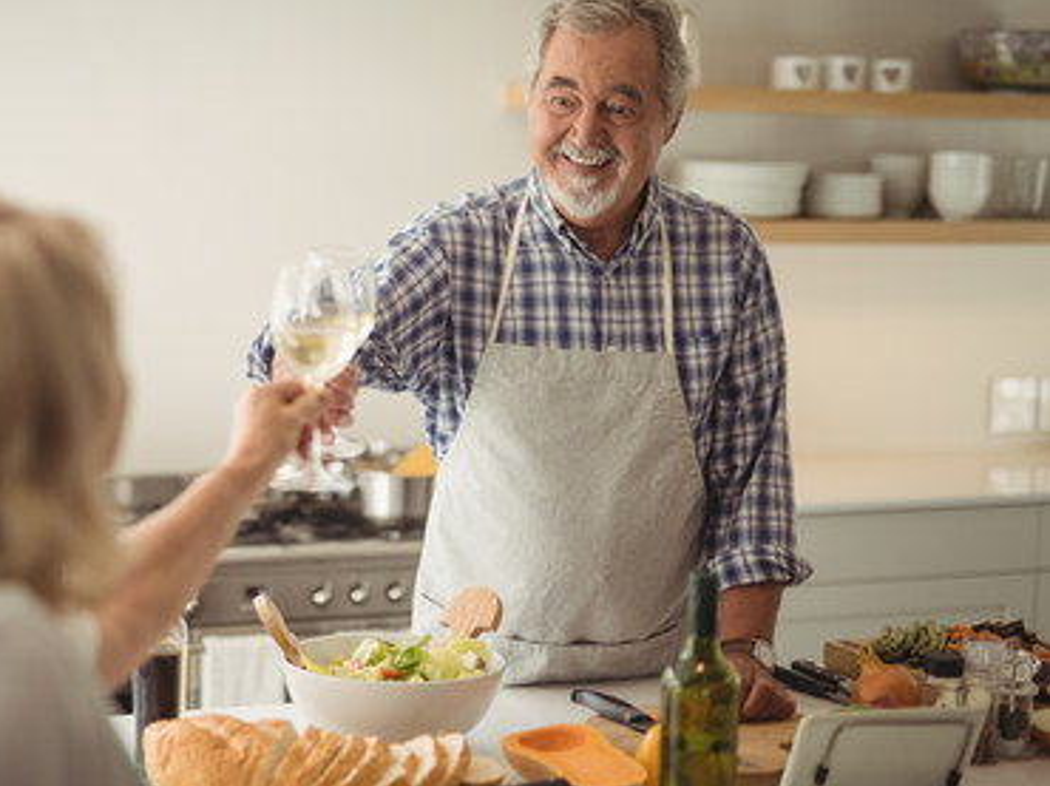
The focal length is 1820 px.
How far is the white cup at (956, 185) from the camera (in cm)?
439.1
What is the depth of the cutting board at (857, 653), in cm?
237.9
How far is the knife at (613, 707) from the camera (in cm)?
211.3
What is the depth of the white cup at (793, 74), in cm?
424.0
